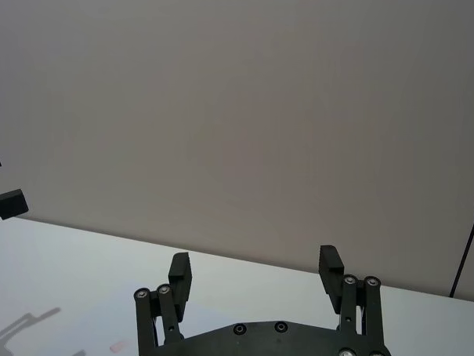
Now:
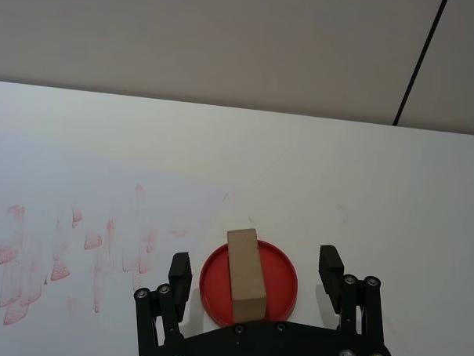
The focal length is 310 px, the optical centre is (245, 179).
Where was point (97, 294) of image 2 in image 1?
out of view
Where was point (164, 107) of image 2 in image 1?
[259, 276]
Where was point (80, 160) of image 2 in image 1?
[202, 325]
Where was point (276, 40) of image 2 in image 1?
[350, 234]
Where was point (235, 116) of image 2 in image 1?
[317, 288]
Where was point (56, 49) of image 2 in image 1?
[176, 224]
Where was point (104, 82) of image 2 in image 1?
[207, 249]
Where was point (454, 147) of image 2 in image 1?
out of view
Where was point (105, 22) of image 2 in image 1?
[220, 212]
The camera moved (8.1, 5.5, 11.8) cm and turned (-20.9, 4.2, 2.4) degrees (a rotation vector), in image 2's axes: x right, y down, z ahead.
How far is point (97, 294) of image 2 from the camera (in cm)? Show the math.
Same point in image 1: out of view, so can't triangulate
Estimated depth ≈ 21.4 cm
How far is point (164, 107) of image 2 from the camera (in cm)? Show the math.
Same point in image 1: (259, 276)
Lens distortion: small
Corrected for the turn = (259, 276) rotated by (20.9, -4.2, -2.4) degrees = (237, 160)
Shift in x = 237 - 164 = 73 px
Pixels from centre = 237 - 245 = -8 px
Depth = (focal length * move right - pixels from centre * move ahead) / shift = (310 * 8.1 - (-8) * 11.8) / 73 = (2511 - (-94.4)) / 73 = 2605.4 / 73 = 35.7 cm
